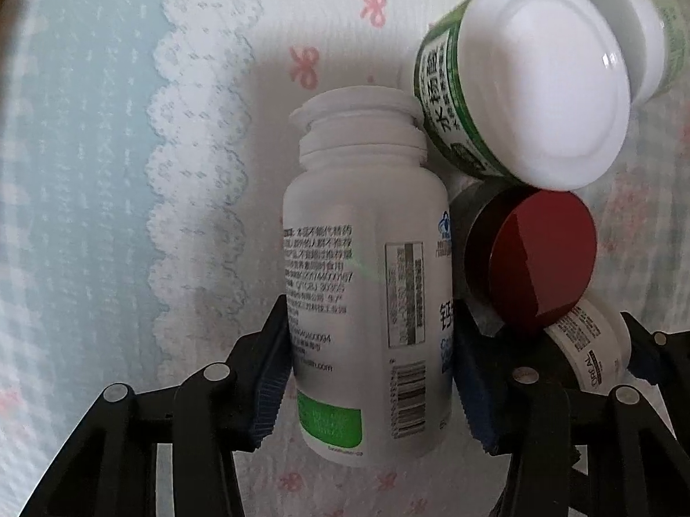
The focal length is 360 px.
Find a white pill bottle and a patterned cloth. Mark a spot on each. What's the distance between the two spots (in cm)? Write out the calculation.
White pill bottle: at (367, 285), depth ≈ 8.7 cm
Patterned cloth: at (100, 104), depth ≈ 9.2 cm
Difference across the image ≈ 10.8 cm
Depth difference = 9.2 − 8.7 = 0.5 cm
Total distance = √(difference across the image² + depth difference²) = √(10.8² + 0.5²) = 10.8 cm
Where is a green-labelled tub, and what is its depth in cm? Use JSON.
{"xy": [523, 87], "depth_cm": 8.1}
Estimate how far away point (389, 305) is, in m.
0.09
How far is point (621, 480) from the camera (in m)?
0.04
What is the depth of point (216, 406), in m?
0.07
